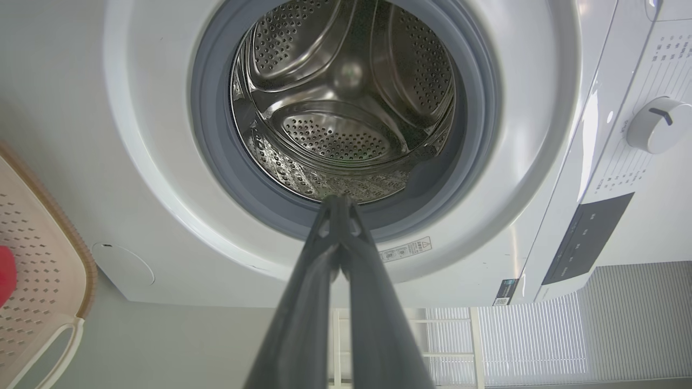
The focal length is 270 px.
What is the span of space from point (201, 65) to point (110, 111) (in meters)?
0.121

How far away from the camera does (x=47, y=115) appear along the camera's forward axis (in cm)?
30.0

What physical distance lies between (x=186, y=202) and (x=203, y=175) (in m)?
0.056

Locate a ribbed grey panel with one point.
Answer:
[595, 335]

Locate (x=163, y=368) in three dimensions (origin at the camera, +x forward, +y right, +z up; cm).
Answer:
(61.1, -42.7, -42.5)

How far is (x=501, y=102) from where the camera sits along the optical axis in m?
0.277

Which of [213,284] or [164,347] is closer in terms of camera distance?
[213,284]

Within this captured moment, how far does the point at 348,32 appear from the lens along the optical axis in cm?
58.1

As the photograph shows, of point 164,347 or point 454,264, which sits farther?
point 164,347

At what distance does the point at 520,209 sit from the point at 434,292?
185 millimetres

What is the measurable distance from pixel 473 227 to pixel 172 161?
0.411m

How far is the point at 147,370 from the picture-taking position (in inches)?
22.44

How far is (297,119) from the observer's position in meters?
0.708

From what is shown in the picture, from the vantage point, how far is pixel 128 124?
1.011ft

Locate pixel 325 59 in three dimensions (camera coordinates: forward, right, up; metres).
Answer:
(0.617, -0.045, 0.301)

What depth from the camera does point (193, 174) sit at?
0.355 m

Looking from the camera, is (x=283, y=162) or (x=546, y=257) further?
(x=283, y=162)

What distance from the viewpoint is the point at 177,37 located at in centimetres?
26.6
